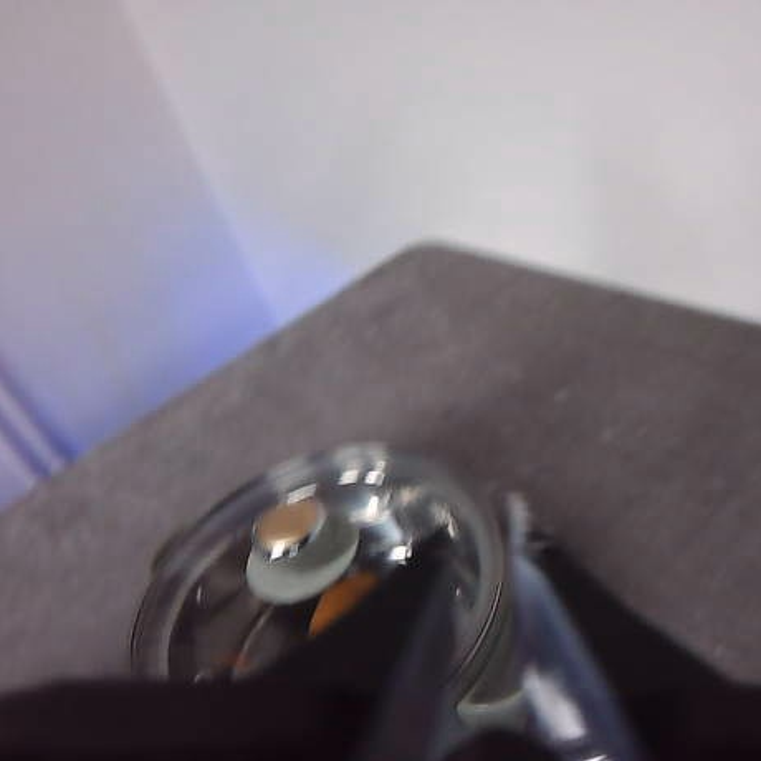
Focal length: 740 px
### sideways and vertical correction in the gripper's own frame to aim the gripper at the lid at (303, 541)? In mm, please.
Left: 107 mm; down: 165 mm

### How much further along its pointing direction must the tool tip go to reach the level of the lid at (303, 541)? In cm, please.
25.9 cm

